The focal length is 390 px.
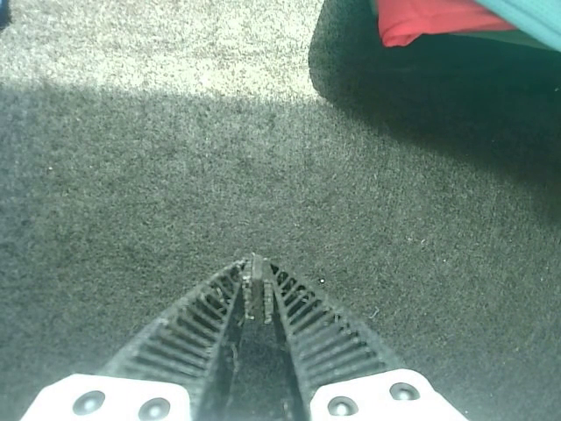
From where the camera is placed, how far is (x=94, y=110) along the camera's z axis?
14.7cm

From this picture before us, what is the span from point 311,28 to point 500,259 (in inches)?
4.84

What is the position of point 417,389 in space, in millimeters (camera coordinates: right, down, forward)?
(26, 36, 80)

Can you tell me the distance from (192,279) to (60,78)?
0.294 feet

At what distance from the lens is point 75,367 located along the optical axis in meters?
0.131

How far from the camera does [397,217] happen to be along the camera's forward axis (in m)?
0.158

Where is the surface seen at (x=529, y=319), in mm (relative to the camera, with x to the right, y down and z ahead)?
(95, 43, 158)

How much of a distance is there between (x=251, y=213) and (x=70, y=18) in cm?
10.3

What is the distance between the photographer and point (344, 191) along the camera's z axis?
0.156 metres

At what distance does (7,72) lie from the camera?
0.145 meters

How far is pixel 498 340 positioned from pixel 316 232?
82 mm

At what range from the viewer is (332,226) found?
6.03 inches

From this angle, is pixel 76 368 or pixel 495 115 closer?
pixel 76 368

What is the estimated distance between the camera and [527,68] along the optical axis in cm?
17.9

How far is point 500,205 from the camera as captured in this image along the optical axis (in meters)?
0.165

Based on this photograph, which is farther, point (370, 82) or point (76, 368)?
point (370, 82)
